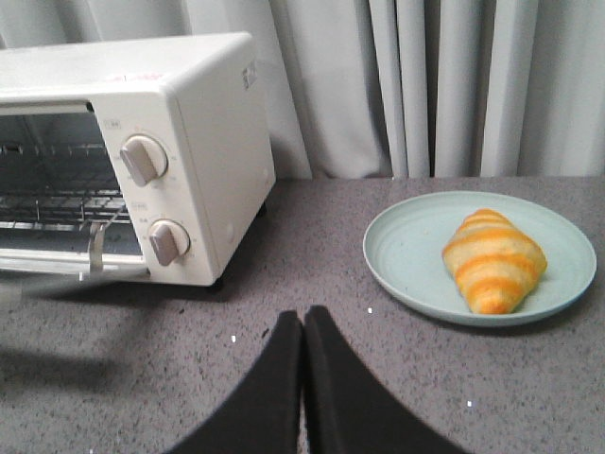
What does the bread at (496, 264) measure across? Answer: Roughly 8 centimeters
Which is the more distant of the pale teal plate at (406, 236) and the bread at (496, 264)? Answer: The pale teal plate
